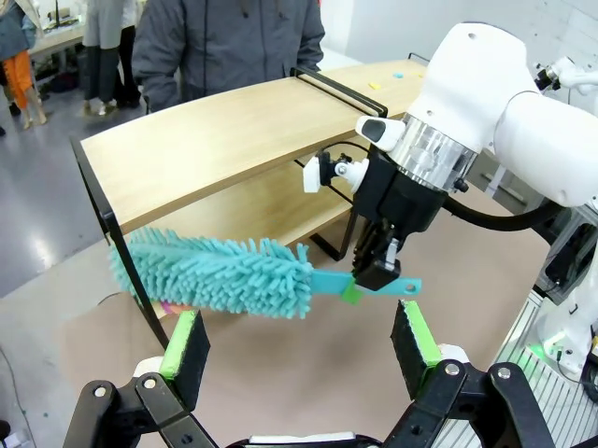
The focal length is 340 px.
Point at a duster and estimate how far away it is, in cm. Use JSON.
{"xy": [220, 273], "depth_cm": 40.9}
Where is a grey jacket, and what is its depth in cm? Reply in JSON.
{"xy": [229, 38], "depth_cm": 78.0}
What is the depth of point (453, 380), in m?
0.089
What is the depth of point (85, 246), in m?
1.740
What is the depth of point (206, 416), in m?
0.479
